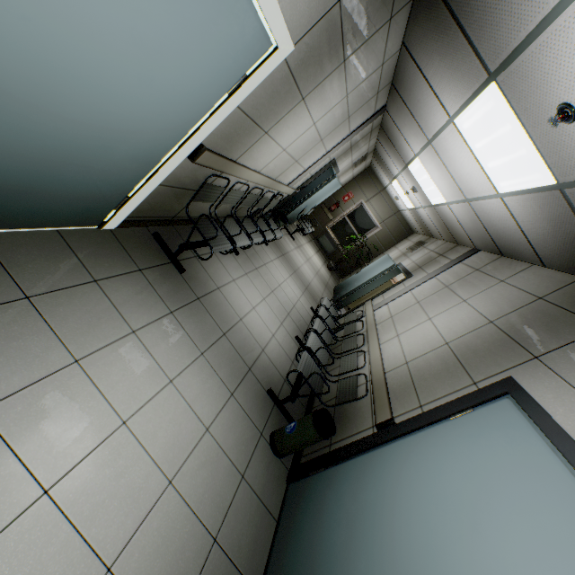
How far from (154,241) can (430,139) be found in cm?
393

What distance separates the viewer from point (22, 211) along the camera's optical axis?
6.07ft

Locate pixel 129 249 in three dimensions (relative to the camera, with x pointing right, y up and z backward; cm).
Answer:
(-153, 37, -280)

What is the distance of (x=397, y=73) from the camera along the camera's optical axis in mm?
3684

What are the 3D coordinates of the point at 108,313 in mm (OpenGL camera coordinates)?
(-1383, -198, -2219)

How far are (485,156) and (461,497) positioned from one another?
309 cm

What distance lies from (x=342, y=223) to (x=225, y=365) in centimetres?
956

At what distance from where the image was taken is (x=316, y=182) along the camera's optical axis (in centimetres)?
774

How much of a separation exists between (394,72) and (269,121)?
218 centimetres

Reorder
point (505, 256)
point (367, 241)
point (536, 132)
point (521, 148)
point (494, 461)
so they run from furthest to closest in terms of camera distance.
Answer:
point (367, 241)
point (505, 256)
point (521, 148)
point (536, 132)
point (494, 461)

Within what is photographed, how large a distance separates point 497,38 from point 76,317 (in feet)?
11.3

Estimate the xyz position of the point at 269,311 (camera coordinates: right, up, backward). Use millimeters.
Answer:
(-282, -384, -4633)

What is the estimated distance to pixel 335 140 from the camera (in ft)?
16.1

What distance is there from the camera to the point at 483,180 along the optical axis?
3340mm

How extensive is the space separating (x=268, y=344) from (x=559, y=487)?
3028mm

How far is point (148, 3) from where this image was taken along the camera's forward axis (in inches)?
48.6

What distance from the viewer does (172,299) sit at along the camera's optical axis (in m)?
2.90

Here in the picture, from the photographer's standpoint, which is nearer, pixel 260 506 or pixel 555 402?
pixel 555 402

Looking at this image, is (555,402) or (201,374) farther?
(201,374)

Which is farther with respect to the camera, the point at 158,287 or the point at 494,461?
the point at 158,287

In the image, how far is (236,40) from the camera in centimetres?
171

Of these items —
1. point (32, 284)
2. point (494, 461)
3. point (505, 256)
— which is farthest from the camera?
point (505, 256)

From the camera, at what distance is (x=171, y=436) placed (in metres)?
2.09
